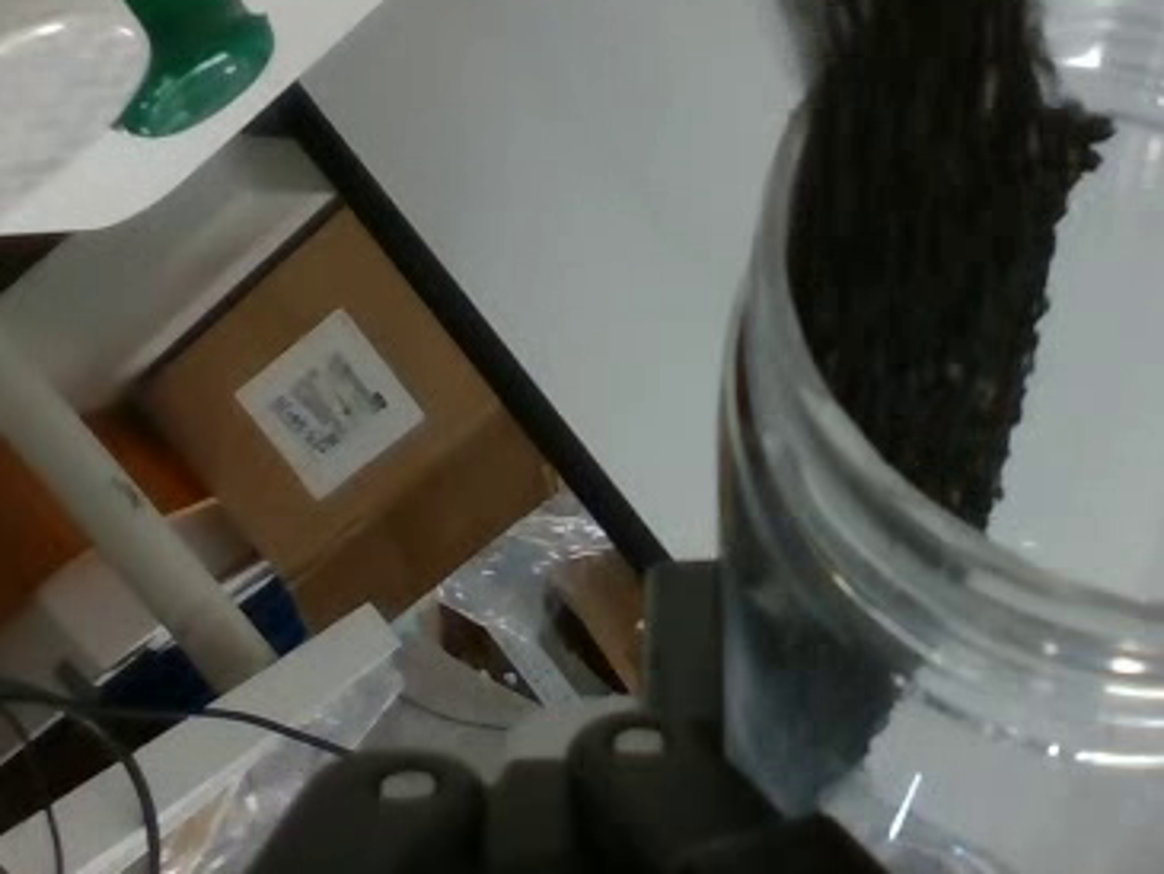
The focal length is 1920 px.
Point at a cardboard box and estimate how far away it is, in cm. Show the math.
Position in the image: (323, 406)
Opposite edges: (238, 301), (449, 569)
Size in pixels = sqrt((449 - 238)^2 + (569 - 301)^2) = 341 px
Actual size ≈ 23.3 cm
Depth = focal length * actual size / size in pixels = 1920 * 23.3 / 341 = 131.2 cm
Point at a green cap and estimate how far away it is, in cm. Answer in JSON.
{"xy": [212, 46], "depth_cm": 38.8}
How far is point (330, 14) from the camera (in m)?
0.725
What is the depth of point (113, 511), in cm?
112.7
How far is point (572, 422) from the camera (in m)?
1.097
